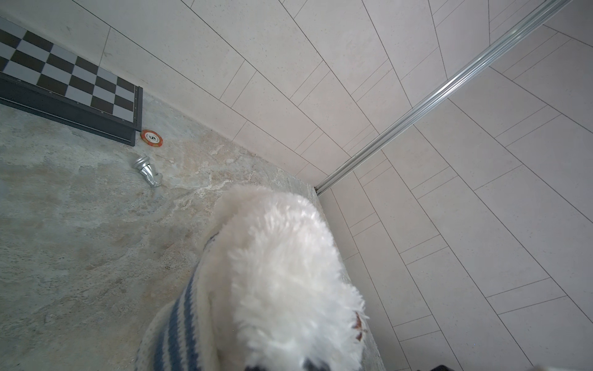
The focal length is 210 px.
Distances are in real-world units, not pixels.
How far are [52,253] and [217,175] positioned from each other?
0.307 m

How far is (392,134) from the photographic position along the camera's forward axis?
795mm

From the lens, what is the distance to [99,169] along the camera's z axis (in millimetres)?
319

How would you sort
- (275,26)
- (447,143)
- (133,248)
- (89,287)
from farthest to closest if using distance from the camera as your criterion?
(447,143) > (275,26) > (133,248) > (89,287)

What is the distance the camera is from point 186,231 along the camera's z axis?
1.210 ft

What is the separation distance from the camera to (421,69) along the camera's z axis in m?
0.645

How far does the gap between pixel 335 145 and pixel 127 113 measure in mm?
646

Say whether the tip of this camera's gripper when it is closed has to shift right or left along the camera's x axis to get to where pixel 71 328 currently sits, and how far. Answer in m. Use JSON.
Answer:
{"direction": "left", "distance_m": 0.225}

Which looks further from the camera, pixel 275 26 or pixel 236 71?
pixel 236 71

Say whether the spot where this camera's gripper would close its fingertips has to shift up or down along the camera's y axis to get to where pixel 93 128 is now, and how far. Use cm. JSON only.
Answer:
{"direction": "up", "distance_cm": 15.8}

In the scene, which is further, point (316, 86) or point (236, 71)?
point (316, 86)

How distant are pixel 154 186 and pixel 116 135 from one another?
10.4 cm

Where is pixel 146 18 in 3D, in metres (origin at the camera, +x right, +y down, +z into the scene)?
(-0.276, -0.333, 0.411)

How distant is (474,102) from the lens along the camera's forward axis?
65.7 cm

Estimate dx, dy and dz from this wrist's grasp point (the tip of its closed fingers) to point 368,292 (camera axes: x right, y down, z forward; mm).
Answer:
(289, 261, 629)

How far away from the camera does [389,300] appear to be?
26.52 inches

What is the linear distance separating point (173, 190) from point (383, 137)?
75.5 centimetres

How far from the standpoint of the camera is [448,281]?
58.8 centimetres

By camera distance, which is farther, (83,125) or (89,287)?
(83,125)

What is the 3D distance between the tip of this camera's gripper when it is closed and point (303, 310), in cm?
1.1

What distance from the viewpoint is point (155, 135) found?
0.430 metres

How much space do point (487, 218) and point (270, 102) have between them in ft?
2.235

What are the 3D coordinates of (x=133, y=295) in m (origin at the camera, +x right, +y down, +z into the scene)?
(-0.198, 0.118, 0.268)

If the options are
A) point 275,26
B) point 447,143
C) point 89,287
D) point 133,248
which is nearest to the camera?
point 89,287

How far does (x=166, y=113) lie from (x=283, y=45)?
32.4cm

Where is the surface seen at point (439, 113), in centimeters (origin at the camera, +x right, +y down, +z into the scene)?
(53.1, -27.2, 71.7)

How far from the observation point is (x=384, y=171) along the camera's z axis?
0.795 metres
